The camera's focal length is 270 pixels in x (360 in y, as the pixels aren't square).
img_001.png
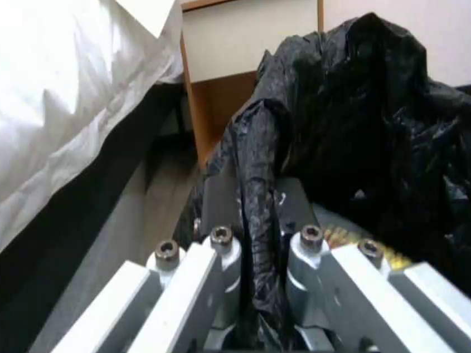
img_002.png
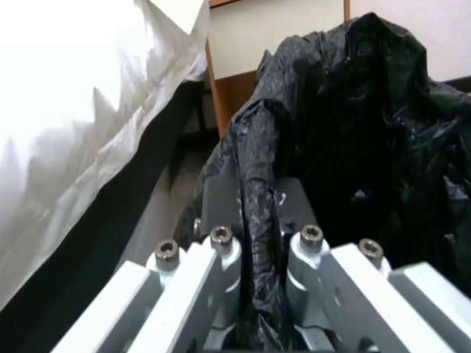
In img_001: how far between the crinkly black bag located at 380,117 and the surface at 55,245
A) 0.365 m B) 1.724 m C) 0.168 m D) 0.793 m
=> A
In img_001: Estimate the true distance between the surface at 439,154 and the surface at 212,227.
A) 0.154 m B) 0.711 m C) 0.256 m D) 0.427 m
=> A
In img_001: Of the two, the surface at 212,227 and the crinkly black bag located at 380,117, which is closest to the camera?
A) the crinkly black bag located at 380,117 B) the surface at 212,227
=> B
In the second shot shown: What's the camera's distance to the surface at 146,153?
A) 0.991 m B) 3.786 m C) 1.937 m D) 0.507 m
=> D
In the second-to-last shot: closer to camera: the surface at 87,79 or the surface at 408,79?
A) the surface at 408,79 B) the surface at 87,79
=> A
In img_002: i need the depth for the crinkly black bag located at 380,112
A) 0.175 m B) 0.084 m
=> A
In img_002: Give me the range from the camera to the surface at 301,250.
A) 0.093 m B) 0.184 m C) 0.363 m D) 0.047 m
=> A
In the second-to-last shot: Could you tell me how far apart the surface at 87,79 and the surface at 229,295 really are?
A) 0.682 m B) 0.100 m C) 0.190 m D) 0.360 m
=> D
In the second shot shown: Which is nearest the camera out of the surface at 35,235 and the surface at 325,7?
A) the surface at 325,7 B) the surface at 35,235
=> B
